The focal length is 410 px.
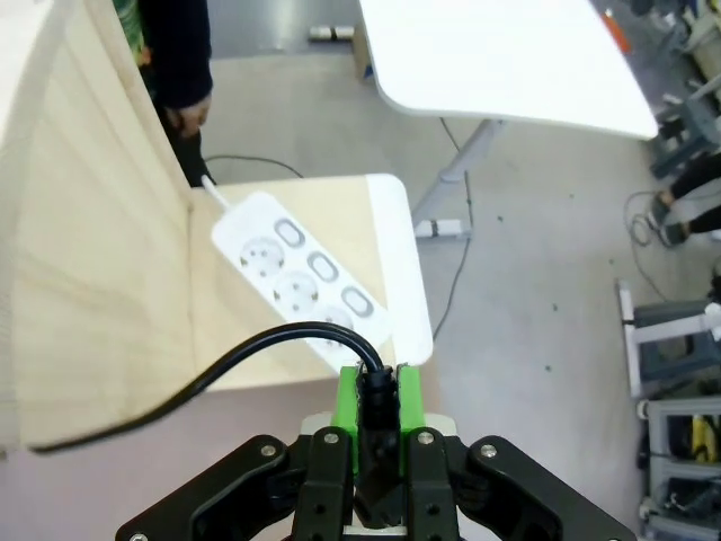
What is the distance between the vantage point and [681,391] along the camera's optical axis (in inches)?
54.46

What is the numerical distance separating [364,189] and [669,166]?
2.299 m

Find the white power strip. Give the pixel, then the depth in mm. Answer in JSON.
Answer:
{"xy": [299, 276], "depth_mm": 347}

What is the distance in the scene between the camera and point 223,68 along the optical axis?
4.910 ft

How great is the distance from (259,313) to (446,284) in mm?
1149

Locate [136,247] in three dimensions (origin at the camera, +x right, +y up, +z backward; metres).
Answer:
(-0.137, 0.020, -0.224)

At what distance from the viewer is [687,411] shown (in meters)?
1.173

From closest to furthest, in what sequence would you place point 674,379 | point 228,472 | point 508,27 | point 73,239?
1. point 228,472
2. point 73,239
3. point 508,27
4. point 674,379

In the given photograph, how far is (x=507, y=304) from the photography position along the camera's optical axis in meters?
1.478

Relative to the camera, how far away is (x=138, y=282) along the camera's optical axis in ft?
0.728

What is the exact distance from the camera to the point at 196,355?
35.3 cm

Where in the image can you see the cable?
[249, 347]

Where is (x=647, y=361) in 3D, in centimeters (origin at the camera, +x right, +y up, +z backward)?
(127.2, -35.9, -148.6)

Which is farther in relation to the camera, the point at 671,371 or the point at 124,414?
the point at 671,371

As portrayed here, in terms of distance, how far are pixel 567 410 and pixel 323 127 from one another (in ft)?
4.793

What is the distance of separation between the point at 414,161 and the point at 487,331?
2.306 ft

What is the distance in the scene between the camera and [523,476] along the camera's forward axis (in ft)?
0.280

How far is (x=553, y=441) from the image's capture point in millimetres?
1386

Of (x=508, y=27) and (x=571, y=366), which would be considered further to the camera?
(x=571, y=366)
